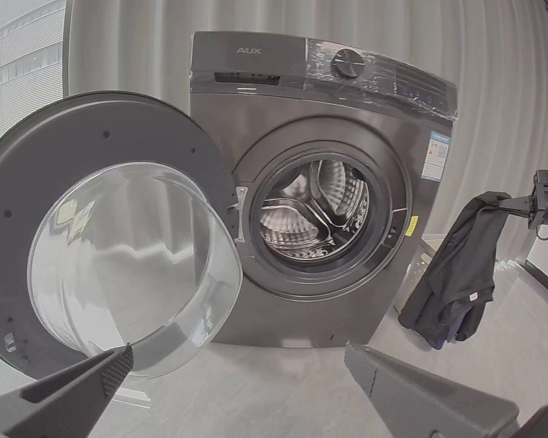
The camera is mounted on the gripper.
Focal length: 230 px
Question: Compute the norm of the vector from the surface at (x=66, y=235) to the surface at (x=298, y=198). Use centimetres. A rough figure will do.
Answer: 68 cm

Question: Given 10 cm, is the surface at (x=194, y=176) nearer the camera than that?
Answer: nope

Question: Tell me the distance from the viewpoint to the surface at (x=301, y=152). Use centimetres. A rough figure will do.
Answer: 45 cm

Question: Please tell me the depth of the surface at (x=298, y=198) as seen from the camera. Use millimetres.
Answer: 778 mm

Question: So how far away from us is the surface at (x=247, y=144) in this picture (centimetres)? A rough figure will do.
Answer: 43 cm

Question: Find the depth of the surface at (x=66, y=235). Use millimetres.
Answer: 174 mm

